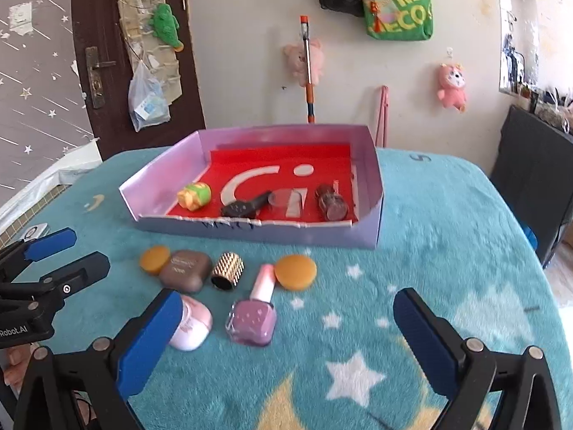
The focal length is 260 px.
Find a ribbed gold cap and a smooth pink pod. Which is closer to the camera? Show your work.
Ribbed gold cap: pixel (227, 270), depth ≈ 22.2 cm
Smooth pink pod: pixel (189, 325), depth ≈ 17.6 cm
Compare the depths: 17.6 < 22.2
Closer to the camera: smooth pink pod
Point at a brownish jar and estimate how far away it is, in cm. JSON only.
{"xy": [332, 203], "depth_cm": 28.3}
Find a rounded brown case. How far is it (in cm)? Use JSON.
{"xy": [185, 270], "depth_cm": 23.1}
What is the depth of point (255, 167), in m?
0.434
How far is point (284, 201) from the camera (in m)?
0.335
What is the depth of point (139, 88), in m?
0.844
